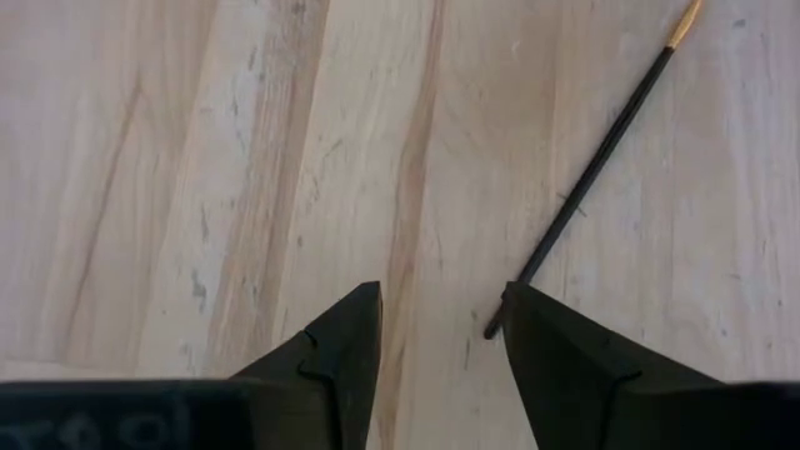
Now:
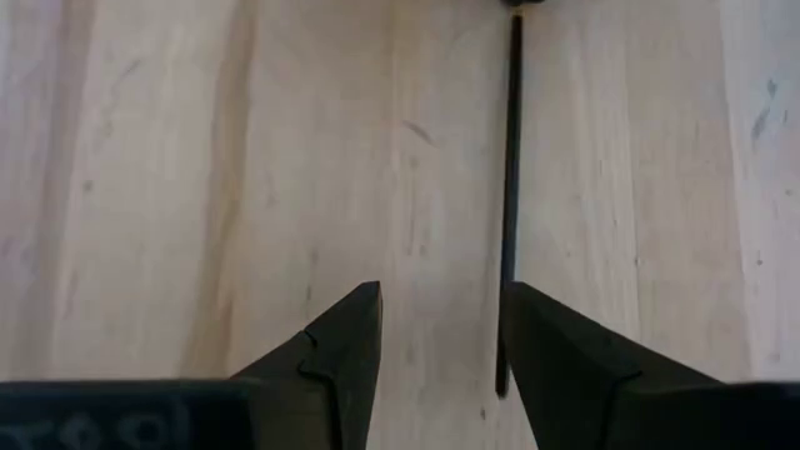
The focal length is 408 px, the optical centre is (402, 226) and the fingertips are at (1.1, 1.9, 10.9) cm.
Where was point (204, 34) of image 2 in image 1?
[392, 118]
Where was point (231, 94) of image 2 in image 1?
[411, 167]
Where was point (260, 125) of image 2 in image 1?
[434, 194]
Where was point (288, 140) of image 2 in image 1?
[456, 208]
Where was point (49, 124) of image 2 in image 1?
[276, 190]
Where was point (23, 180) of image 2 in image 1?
[256, 234]
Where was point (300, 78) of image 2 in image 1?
[469, 154]
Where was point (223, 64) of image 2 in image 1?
[405, 144]
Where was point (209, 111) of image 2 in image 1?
[393, 182]
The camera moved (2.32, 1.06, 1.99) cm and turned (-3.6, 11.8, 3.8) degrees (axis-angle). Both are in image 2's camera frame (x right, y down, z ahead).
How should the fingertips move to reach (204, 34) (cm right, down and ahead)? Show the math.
Match in image 1: (392, 118)
Lens distortion: small
Without the rotation = (392, 118) rotated by (3.6, -11.8, -3.8) degrees = (297, 90)
Parallax in x = 297 - 204 = 93 px
Pixels from centre = 297 - 402 = -105 px
Depth = (focal length * move right - pixels from centre * move ahead) / parallax = (408 * 2.32 - (-105) * 1.99) / 93 = (946.56 - (-208.95)) / 93 = 1155.51 / 93 = 12.4 cm
Right of the camera = (x - centre x) * depth / focal length = (204 - 402) * 12.4 / 408 = -6.0 cm
Down from the camera = (y - centre y) * depth / focal length = (34 - 226) * 12.4 / 408 = -5.8 cm
From the fingertips = (right, down, depth) - fingertips = (-6.0, -5.8, 12.4) - (1.1, 1.9, 10.9) = (-7.1, -7.7, 1.5) cm
If I closed now, would that point be between the fingertips? no
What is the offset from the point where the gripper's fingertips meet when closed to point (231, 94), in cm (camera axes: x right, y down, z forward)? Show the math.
Match in image 1: (411, 167)
Lens distortion: small
Without the rotation = (411, 167) rotated by (3.6, -11.8, -3.8) degrees = (321, 142)
Parallax in x = 321 - 231 = 90 px
Pixels from centre = 321 - 402 = -81 px
Depth = (focal length * move right - pixels from centre * move ahead) / parallax = (408 * 2.32 - (-81) * 1.99) / 90 = (946.56 - (-161.19)) / 90 = 1107.75 / 90 = 12.3 cm
Right of the camera = (x - centre x) * depth / focal length = (231 - 402) * 12.3 / 408 = -5.2 cm
Down from the camera = (y - centre y) * depth / focal length = (94 - 226) * 12.3 / 408 = -4.0 cm
From the fingertips = (right, down, depth) - fingertips = (-5.2, -4.0, 12.3) - (1.1, 1.9, 10.9) = (-6.3, -5.9, 1.4) cm
If I closed now, would that point be between the fingertips? no
